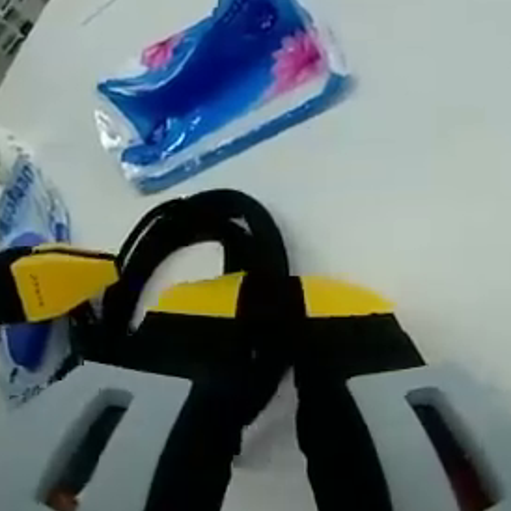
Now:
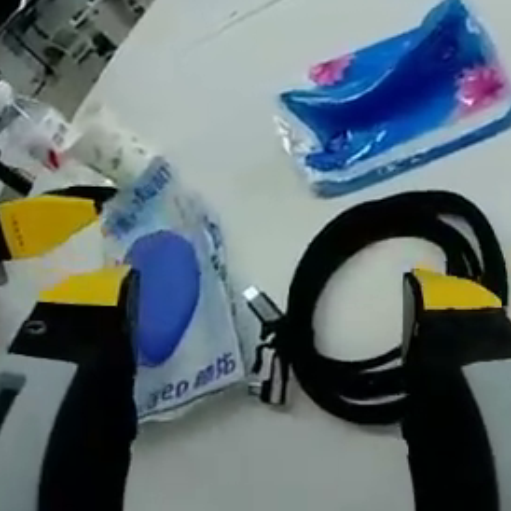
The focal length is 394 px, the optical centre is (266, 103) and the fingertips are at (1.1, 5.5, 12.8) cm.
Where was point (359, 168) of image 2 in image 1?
[172, 162]
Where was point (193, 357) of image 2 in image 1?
[50, 360]
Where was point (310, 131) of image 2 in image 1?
[129, 122]
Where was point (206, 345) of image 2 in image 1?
[57, 349]
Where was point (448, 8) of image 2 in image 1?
out of view
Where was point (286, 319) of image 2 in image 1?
[101, 326]
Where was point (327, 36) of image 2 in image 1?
[182, 7]
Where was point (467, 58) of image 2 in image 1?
[286, 26]
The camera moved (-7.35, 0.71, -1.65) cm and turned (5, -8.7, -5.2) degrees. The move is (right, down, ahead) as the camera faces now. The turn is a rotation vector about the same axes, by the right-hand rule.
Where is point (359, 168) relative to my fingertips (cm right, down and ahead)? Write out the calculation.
In image 1: (172, 162)
Lens distortion: small
Without the rotation = (172, 162) rotated by (-5, 8.7, 5.2) degrees = (226, 190)
Disparity in x = 226 - 359 = -133 px
Pixels from centre = 226 - 266 = -40 px
Depth = (focal length * move right - pixels from centre * move ahead) / disparity = (394 * (-7.35) - (-40) * (-1.65)) / (-133) = (-2895.9 - 66) / (-133) = -2961.9 / (-133) = 22.3 cm
Right of the camera ~ 5.4 cm
Down from the camera ~ 3.8 cm
From the fingertips = (right, down, depth) - fingertips = (5.4, 3.8, 22.3) - (1.1, 5.5, 12.8) = (4.3, -1.7, 9.5) cm
Is that point where the fingertips would close? no
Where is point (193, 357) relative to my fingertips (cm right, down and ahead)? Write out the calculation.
In image 1: (50, 360)
Lens distortion: too large to triangulate
Estimated depth ~ 18.6 cm
Right of the camera ~ -4.1 cm
Down from the camera ~ 14.4 cm
From the fingertips = (right, down, depth) - fingertips = (-4.1, 14.4, 18.6) - (1.1, 5.5, 12.8) = (-5.2, 8.9, 5.8) cm
Is that point where the fingertips would close? no
